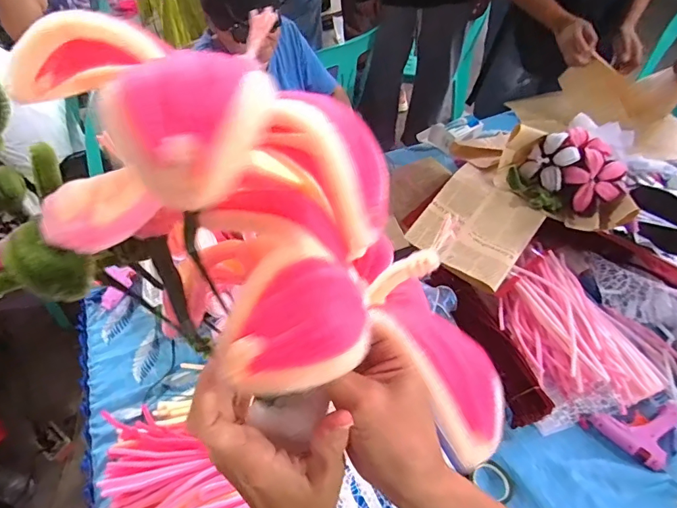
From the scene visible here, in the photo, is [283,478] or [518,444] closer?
[283,478]

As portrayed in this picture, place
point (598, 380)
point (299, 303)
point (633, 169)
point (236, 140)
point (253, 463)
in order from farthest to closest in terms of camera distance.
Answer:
point (633, 169)
point (598, 380)
point (253, 463)
point (299, 303)
point (236, 140)

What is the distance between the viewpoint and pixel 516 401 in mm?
676

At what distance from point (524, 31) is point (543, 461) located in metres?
1.12

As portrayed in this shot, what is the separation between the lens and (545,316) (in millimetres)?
759

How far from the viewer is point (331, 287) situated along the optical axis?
0.14 metres

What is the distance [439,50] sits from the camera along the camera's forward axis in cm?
168.9

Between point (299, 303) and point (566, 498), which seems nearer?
point (299, 303)

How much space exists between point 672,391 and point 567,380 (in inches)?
6.82

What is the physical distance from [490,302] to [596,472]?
1.006 ft

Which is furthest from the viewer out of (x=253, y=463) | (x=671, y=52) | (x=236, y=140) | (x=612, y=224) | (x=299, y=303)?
(x=671, y=52)

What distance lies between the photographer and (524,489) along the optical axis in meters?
0.63

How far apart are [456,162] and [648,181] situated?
416 millimetres

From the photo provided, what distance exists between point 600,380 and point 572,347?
60 mm

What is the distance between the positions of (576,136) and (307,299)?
0.93 metres

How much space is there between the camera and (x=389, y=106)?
1941 millimetres

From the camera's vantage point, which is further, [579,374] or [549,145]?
[549,145]

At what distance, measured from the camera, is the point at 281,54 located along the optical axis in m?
1.18

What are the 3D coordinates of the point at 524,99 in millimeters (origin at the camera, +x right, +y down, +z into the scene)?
(547, -456, 1306)

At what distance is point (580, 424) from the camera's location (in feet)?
2.25

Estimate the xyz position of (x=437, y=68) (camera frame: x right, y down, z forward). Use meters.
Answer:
(0.390, -0.742, 1.756)

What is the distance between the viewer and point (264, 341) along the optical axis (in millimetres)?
124

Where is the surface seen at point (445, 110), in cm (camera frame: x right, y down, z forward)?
(53.8, -72.5, 222.9)
